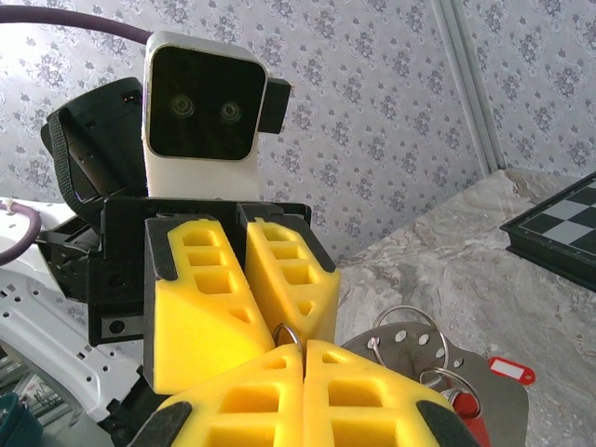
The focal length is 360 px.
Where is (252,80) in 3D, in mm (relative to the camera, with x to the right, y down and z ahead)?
(-18, -55, 139)

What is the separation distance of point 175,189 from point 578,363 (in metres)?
0.427

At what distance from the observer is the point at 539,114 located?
0.665 m

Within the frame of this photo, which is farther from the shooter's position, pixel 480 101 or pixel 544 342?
pixel 480 101

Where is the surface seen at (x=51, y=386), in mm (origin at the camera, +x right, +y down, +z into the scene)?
(-275, 181, 400)

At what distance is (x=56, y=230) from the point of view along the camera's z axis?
27.5 cm

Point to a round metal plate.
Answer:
[403, 352]

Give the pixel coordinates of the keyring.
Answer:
[287,333]

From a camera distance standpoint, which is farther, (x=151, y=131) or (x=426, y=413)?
(x=151, y=131)

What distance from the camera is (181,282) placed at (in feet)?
0.327

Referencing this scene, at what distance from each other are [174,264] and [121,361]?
1.298ft

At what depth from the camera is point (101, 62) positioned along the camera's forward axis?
599 mm

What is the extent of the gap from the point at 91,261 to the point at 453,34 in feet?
2.651

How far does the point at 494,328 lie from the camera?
0.447 metres

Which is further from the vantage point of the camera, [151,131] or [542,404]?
[542,404]

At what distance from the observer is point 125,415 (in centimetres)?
40.4

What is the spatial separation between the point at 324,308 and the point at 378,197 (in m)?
0.714

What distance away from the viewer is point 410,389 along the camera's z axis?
0.219ft

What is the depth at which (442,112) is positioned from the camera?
0.782 m

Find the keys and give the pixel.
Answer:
(510, 371)
